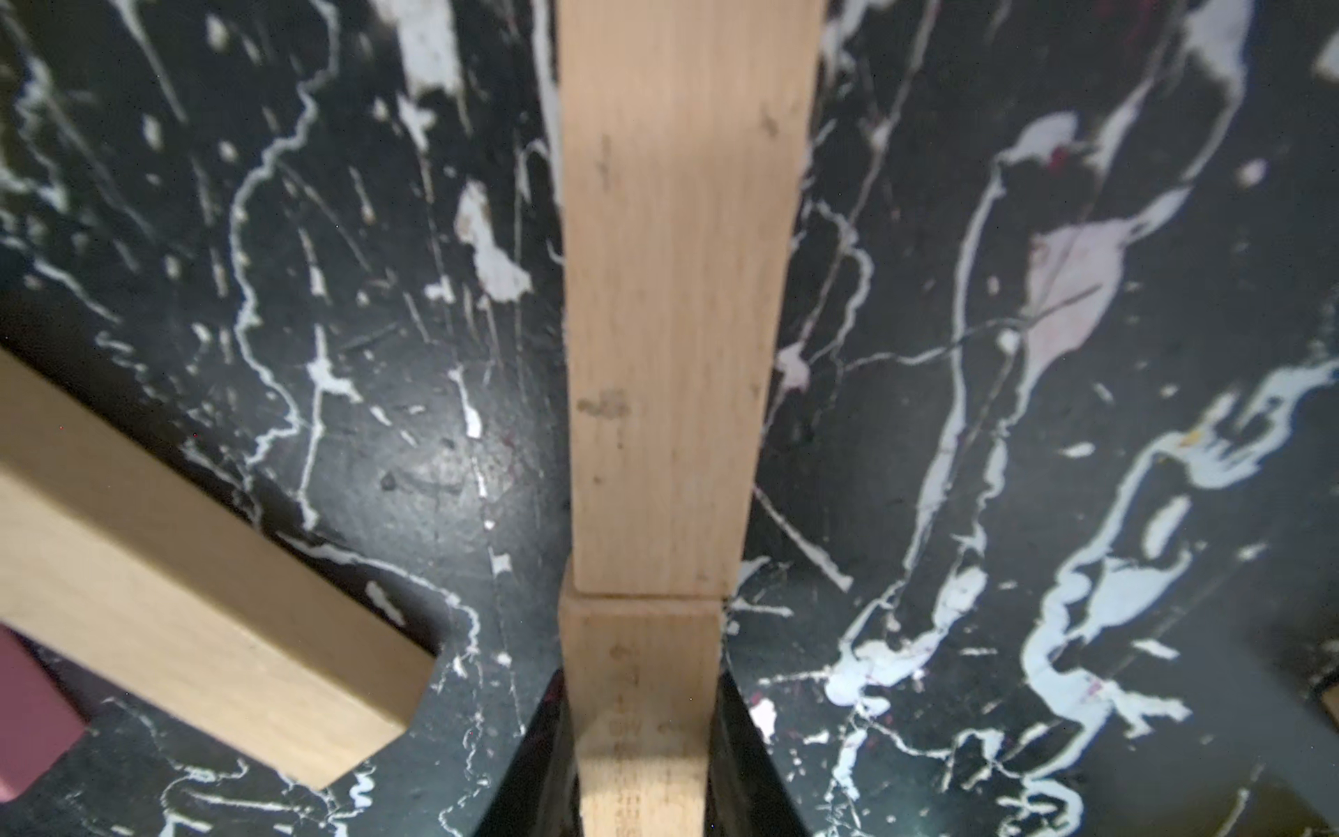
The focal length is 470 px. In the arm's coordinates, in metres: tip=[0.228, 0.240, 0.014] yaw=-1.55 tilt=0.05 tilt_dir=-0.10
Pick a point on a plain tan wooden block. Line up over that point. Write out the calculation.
Plain tan wooden block: at (666, 326)
Spot straight below the gripper: (652, 691)
Gap right in the picture ≈ 0.001 m
Gap up in the picture ≈ 0.073 m
Picture right, in the arm's axes = (cos(yaw), sin(yaw)) = (cos(-1.55), sin(-1.55)) = (0.021, -1.000)
Picture up, in the arm's axes = (-sin(yaw), cos(yaw)) = (1.000, 0.021)
Move = gap right * picture right + gap up * picture up = 0.001 * (0.021, -1.000) + 0.073 * (1.000, 0.021) = (0.073, 0.001) m
New position = tip + move = (0.228, 0.240) + (0.073, 0.001) = (0.301, 0.241) m
Length of the move = sqrt(0.073^2 + 0.001^2) = 0.073 m
Already lined up (within 0.02 m)? 0.073 >= 0.02, so no
